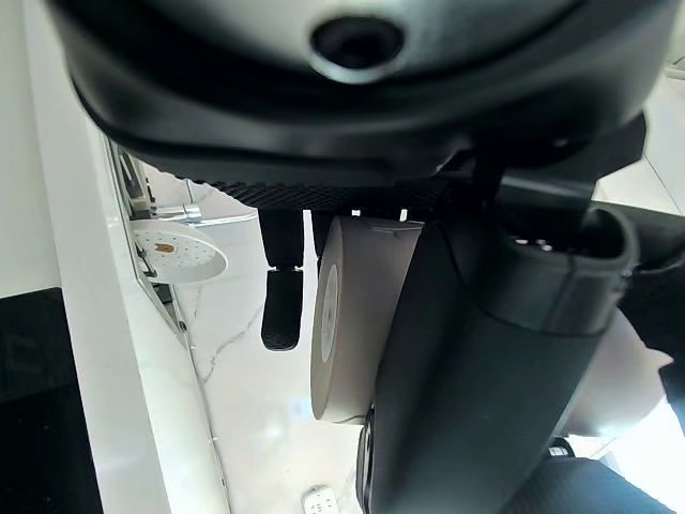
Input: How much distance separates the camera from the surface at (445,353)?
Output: In camera coordinates, the surface at (445,353) has a depth of 2.5 in.
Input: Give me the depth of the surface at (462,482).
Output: From the lens, the surface at (462,482) is about 2.9 in away.
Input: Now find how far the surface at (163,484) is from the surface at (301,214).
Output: The actual distance between the surface at (301,214) and the surface at (163,484) is close to 9.1 in.
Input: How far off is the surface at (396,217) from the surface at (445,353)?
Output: The distance separating the surface at (445,353) and the surface at (396,217) is roughly 1.9 in.
